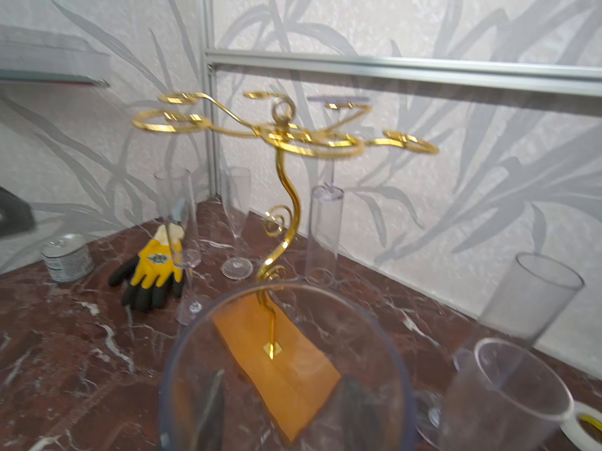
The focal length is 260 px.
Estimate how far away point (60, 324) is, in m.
0.437
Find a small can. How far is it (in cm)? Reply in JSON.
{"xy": [67, 258], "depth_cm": 49.6}
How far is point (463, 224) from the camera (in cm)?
50.7
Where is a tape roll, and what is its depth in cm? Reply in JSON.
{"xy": [586, 443], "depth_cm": 33.5}
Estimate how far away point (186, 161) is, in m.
0.829
